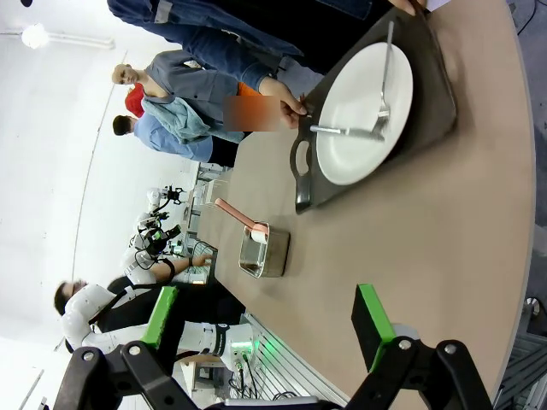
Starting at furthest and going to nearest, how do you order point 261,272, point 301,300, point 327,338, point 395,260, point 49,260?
1. point 49,260
2. point 261,272
3. point 301,300
4. point 327,338
5. point 395,260

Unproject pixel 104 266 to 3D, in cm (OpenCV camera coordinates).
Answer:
(-277.8, 90.7, 449.9)

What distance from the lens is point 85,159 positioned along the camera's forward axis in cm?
405.2

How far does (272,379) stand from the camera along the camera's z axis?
926 mm

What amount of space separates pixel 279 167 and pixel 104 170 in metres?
4.321

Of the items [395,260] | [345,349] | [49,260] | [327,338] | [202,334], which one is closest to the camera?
[395,260]

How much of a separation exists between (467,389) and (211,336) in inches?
43.64

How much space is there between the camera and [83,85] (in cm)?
381.4

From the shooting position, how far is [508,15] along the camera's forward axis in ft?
0.794

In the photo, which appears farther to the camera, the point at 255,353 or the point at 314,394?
the point at 255,353

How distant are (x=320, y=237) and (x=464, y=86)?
0.365m

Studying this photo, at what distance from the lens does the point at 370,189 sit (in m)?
0.466

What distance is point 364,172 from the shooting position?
1.496 feet

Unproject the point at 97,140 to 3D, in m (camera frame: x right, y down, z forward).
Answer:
(-2.685, -1.068, 4.107)

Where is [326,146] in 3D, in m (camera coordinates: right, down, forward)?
(0.099, -0.123, 0.577)

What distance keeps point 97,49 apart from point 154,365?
5259 millimetres

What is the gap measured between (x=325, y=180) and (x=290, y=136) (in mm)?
267

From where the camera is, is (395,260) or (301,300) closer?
(395,260)

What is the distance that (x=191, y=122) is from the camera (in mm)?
1868

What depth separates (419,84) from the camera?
1.273 ft

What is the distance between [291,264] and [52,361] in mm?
5011

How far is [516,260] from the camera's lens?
8.98 inches

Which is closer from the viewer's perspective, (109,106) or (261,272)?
(261,272)
